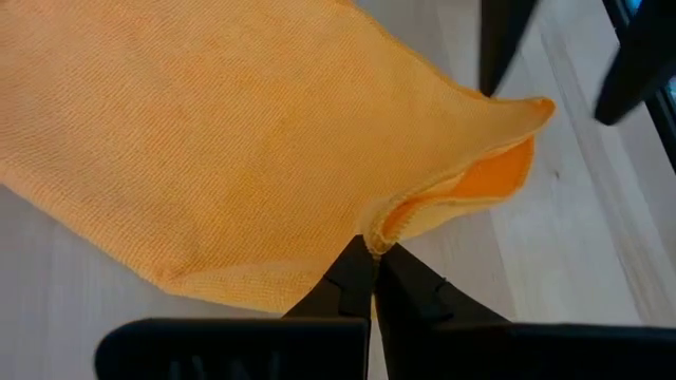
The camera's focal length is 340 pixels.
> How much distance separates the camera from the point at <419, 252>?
It's about 19.6 centimetres away.
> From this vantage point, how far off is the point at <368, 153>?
I'd estimate 20.2 centimetres.
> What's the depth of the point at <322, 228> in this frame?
The camera is 18.3 centimetres from the point at <322, 228>.
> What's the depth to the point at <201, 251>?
Close to 16.5 centimetres.
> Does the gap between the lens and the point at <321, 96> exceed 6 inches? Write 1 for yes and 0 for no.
1
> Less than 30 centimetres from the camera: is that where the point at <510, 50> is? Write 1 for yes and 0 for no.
1
